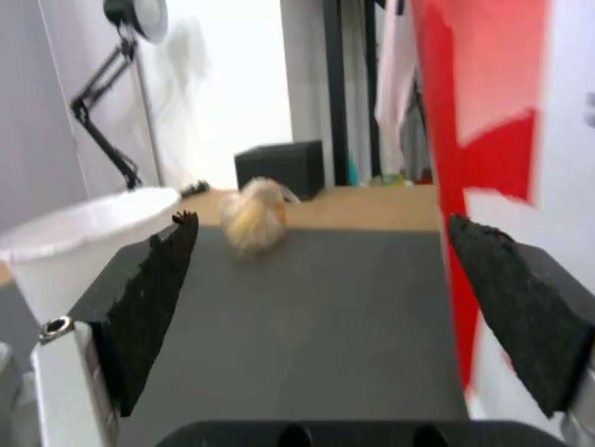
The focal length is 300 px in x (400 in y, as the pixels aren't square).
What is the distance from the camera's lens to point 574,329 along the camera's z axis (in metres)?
0.072

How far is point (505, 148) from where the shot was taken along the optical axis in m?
0.149

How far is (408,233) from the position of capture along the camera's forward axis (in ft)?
1.629

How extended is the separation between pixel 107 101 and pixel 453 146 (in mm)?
1210

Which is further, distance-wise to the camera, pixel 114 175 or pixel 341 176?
pixel 114 175

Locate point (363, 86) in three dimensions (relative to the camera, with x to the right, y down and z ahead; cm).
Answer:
(27.5, -43.8, 126.5)

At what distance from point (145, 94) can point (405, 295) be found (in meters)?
1.005

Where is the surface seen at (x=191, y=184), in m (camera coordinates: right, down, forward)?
(-0.336, -0.098, 0.957)

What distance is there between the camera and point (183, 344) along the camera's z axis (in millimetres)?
353

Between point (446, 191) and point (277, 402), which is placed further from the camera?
point (277, 402)

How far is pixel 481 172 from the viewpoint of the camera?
16.3cm

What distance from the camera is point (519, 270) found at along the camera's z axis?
87 millimetres

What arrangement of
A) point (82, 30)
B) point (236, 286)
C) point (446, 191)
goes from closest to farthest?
point (446, 191) < point (236, 286) < point (82, 30)

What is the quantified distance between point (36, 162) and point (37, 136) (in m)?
0.070

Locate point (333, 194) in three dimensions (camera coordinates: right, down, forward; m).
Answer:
(0.087, -0.058, 0.743)

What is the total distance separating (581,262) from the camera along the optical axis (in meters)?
0.126

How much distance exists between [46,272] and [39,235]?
0.491 feet

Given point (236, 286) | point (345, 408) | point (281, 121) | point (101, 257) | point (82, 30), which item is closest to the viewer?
point (345, 408)

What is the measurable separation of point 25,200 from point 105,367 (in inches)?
48.70

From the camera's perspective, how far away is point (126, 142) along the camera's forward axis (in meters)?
1.063

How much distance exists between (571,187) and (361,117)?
3.952 feet

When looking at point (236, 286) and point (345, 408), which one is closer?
point (345, 408)

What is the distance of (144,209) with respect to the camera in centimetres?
54.8
